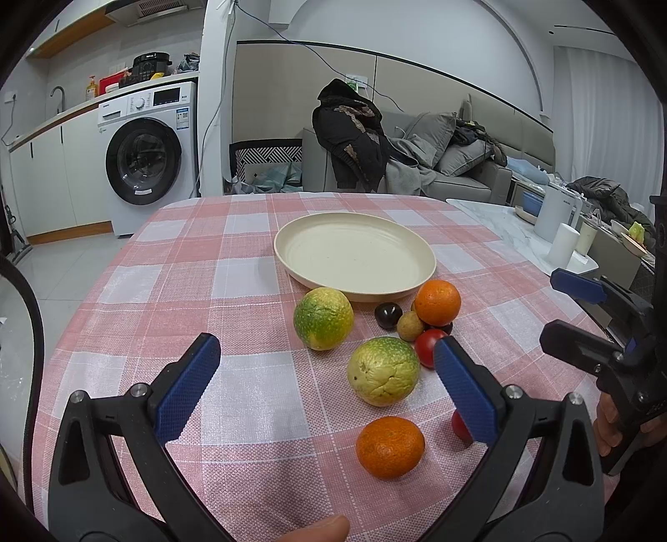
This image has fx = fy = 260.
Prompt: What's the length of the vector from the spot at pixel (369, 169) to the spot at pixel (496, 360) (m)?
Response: The real-world distance between the spot at pixel (369, 169) and the spot at pixel (496, 360) is approximately 1.028 m.

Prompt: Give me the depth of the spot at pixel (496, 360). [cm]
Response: The spot at pixel (496, 360) lies at roughly 19.0 cm from the camera.

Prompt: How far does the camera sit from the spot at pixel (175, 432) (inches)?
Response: The z-distance from the camera to the spot at pixel (175, 432) is 2.4 in.

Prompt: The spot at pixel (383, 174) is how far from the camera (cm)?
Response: Looking through the camera, the spot at pixel (383, 174) is about 119.2 cm away.

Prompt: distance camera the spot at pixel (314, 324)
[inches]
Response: In camera coordinates, the spot at pixel (314, 324) has a depth of 7.0 in.

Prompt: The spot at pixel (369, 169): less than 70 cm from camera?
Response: nope

